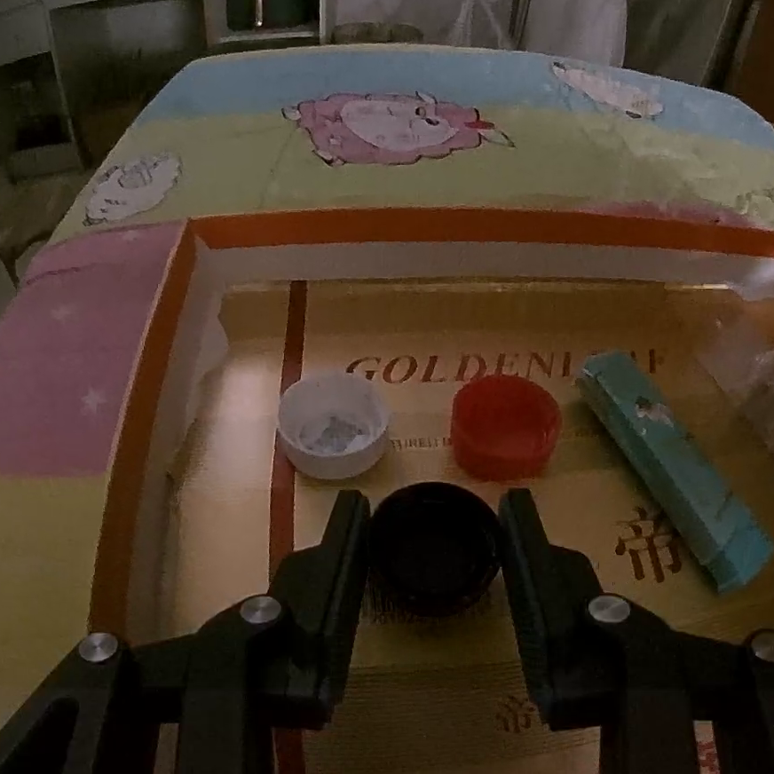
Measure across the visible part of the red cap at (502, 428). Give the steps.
Real span: about 3.0 cm
Endpoints: (451, 428), (560, 428)
Apparent span = 560 - 451 = 109 px
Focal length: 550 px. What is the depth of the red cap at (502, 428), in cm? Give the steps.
Depth = focal length * real span / apparent span = 550 * 3.0 / 109 = 15.1 cm
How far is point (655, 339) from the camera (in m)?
0.193
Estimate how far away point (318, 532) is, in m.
0.132
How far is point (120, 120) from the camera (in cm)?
135.0
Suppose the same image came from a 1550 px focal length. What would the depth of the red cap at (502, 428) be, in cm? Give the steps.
Depth = focal length * real span / apparent span = 1550 * 3.0 / 109 = 42.7 cm
